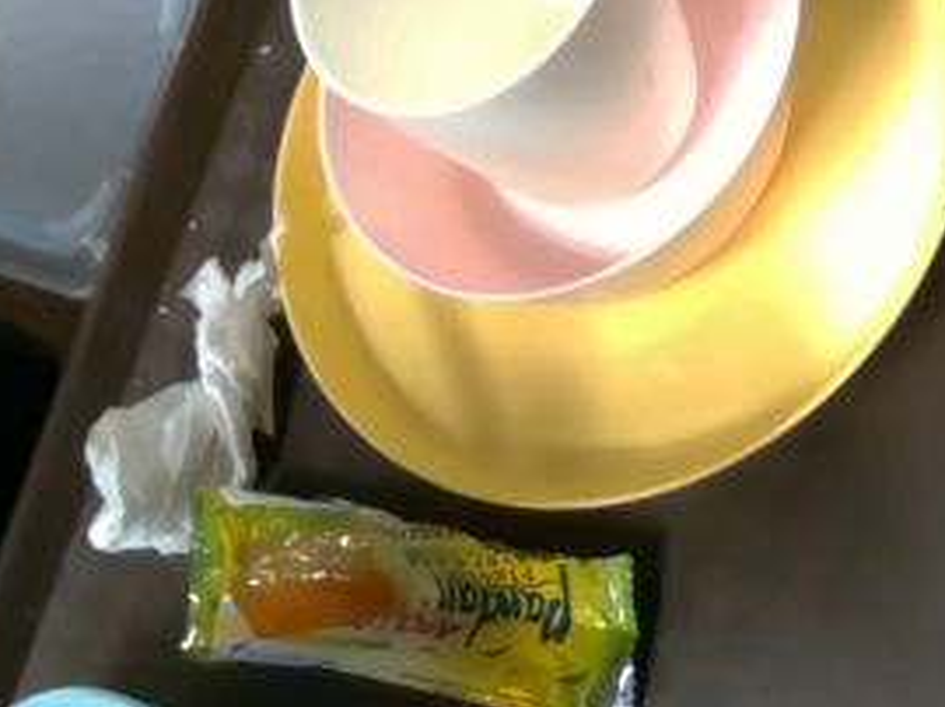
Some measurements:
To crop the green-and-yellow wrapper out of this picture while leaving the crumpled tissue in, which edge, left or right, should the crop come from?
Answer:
right
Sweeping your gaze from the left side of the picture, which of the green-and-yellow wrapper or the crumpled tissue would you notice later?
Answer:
the green-and-yellow wrapper
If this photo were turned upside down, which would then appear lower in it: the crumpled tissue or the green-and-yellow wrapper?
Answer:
the crumpled tissue
